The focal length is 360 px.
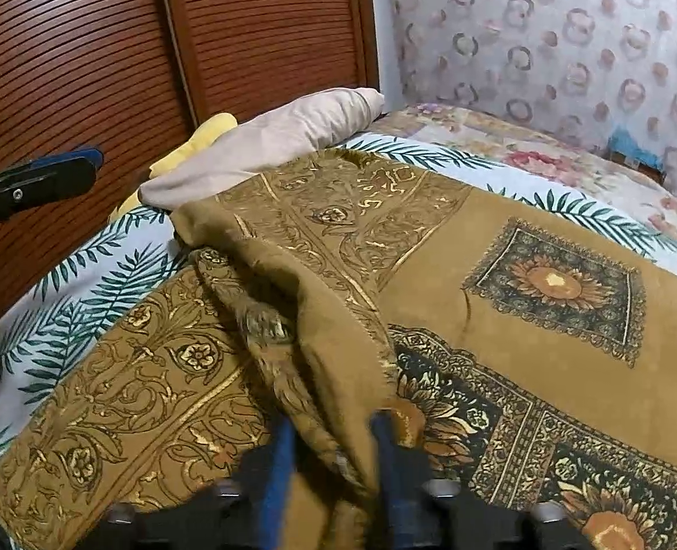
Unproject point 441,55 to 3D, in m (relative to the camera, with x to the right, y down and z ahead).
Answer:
(0.590, -1.301, 1.794)

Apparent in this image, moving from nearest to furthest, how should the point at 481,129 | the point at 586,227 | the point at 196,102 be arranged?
the point at 586,227, the point at 196,102, the point at 481,129

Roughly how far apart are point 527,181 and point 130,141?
0.743 metres

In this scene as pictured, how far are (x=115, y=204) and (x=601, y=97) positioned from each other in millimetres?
2109

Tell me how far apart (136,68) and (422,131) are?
90.6cm

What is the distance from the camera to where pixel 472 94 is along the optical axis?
1842mm

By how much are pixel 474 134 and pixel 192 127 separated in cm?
94.1

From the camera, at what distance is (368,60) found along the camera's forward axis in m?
1.193

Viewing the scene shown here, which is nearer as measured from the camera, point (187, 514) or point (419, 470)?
point (187, 514)

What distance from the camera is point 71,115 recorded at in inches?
20.57

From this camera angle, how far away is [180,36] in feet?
2.048

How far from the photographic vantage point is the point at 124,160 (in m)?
0.662

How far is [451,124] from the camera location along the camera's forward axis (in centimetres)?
123.8

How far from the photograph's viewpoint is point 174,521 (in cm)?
6.1

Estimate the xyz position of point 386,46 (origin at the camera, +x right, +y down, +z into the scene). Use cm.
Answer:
(29.0, -142.2, 192.5)

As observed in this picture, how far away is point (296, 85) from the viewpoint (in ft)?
3.223

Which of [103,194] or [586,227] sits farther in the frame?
[103,194]
